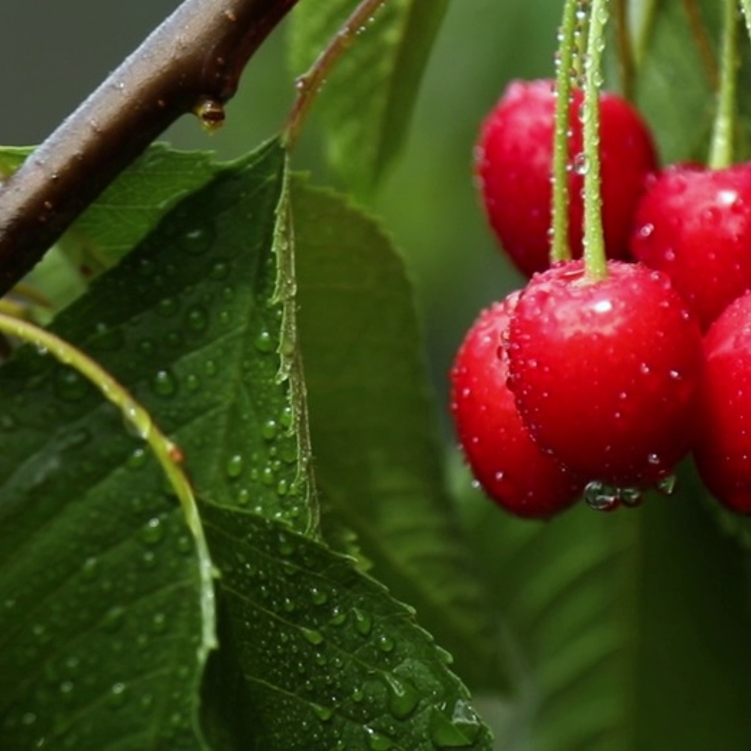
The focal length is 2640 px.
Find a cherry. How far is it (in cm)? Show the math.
Position in the image: (502, 426)
Edges: (471, 325), (535, 517)
Apparent size = √((535 − 471)² + (517 − 325)²) = 202 px
Actual size ≈ 1.9 cm
Distance from the camera = focal length × actual size ÷ apparent size = 2640 × 1.9 ÷ 202 = 24.8 cm
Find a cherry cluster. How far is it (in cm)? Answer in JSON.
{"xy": [653, 328], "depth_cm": 23.2}
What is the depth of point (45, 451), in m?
0.250
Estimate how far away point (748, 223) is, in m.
0.252
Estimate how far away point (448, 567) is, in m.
0.307
